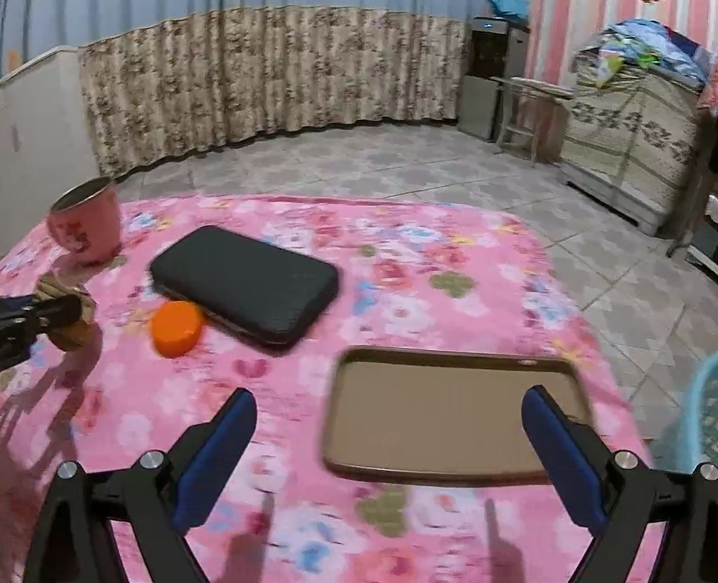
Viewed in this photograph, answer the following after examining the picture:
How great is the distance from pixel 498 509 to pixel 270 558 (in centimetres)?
10.5

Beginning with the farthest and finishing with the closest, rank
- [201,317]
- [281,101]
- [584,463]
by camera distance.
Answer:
[281,101] > [201,317] > [584,463]

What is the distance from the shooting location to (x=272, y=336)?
198 mm

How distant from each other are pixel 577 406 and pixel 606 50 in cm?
202.2

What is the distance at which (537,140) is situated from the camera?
2.005 metres

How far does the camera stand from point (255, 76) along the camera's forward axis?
1816 mm

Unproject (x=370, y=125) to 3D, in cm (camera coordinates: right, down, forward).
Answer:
(6.8, -129.4, 246.3)

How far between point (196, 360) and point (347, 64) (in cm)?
247.0

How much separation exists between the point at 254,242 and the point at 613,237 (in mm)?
1659

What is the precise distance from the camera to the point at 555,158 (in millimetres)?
2023

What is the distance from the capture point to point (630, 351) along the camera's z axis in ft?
2.534

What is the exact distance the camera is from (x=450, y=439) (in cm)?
15.5

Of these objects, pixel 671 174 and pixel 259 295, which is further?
pixel 671 174

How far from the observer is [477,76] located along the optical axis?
218.5 cm

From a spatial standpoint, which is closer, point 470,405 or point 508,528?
point 508,528

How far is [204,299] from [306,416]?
4.27 inches

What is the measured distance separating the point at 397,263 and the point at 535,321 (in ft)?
0.366

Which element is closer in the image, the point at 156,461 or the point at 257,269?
the point at 156,461

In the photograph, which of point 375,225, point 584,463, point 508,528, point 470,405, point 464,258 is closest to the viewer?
point 584,463

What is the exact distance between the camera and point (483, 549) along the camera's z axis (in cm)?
11.1

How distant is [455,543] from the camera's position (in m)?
0.115

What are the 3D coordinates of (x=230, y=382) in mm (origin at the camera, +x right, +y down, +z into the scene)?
(-74, 52, 183)

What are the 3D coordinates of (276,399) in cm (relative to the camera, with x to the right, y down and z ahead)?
(-4.6, 5.8, 17.6)
